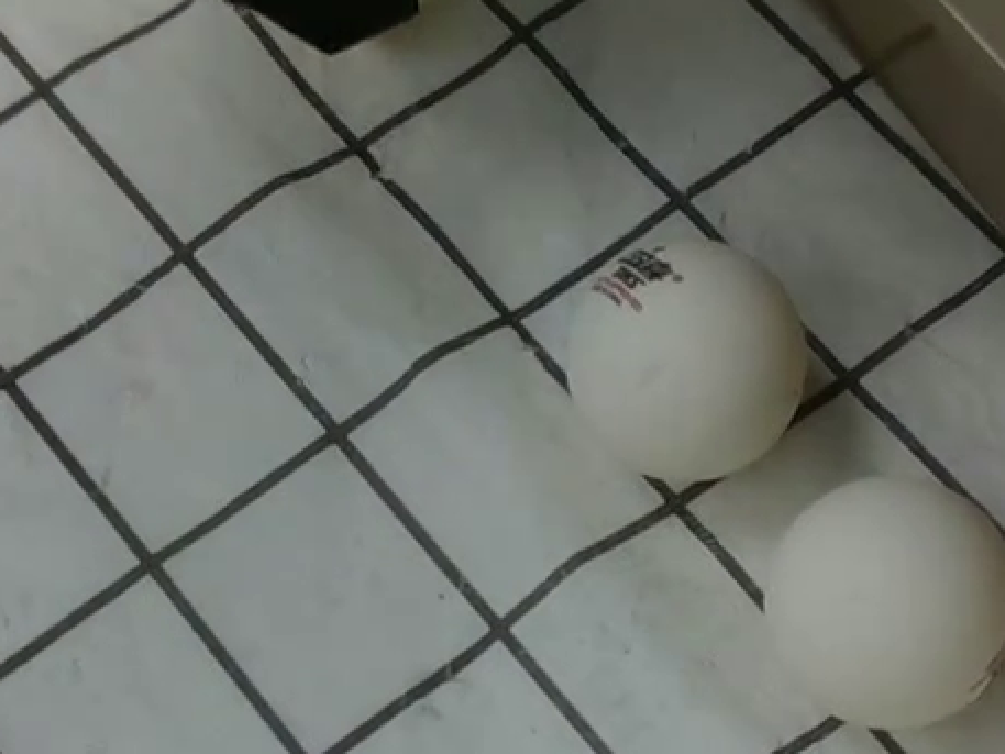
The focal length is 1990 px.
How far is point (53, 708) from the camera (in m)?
0.335
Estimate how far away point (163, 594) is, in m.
0.342
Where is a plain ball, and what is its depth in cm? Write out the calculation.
Position in the image: (889, 574)
Endpoints: (835, 715), (948, 490)
Apparent size = sqrt((948 - 835)^2 + (715 - 490)^2) = 252 px
Real size: about 3.9 cm
Distance = focal length * real size / apparent size = 1990 * 3.9 / 252 = 30.8 cm
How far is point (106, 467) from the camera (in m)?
0.352
